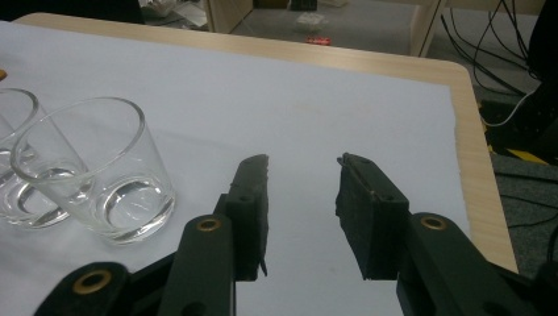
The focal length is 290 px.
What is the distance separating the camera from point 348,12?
2.10m

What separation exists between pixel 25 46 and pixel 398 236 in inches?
22.74

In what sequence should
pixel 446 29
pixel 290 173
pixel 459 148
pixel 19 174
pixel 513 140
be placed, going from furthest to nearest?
pixel 446 29 → pixel 513 140 → pixel 459 148 → pixel 290 173 → pixel 19 174

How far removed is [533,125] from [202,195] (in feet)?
4.77

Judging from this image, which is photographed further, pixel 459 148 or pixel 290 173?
pixel 459 148

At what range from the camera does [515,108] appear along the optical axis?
1.31m

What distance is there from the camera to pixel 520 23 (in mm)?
1798

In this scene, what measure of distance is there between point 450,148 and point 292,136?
0.15m

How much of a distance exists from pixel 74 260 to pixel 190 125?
0.15 metres

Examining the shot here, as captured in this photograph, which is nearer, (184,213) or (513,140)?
(184,213)

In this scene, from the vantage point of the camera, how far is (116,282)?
0.05 m

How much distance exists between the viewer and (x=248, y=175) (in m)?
0.09

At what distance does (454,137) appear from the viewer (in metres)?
0.28

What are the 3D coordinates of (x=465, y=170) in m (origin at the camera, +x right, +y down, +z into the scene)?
(0.180, 0.012, 0.274)

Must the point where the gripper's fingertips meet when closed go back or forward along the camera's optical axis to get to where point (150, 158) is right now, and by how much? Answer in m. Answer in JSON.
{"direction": "forward", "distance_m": 0.072}

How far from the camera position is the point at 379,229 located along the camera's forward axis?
0.241 ft

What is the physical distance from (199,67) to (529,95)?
137.2 centimetres

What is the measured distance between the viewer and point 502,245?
0.734ft

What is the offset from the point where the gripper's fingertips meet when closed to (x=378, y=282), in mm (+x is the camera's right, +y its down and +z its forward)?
(58, 77, 79)

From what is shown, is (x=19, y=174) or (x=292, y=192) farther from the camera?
(x=292, y=192)

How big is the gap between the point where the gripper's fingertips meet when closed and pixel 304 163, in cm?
14.9

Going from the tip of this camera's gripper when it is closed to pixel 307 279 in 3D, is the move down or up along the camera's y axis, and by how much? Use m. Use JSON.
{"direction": "down", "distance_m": 0.076}

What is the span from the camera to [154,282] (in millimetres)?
63

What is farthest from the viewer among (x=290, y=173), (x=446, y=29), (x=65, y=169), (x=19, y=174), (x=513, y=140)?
(x=446, y=29)

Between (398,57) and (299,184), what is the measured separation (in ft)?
0.96

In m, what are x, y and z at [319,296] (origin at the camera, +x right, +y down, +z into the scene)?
(0.026, 0.091, 0.186)

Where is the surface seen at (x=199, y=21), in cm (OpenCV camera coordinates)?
(-52.8, -90.5, 188.2)
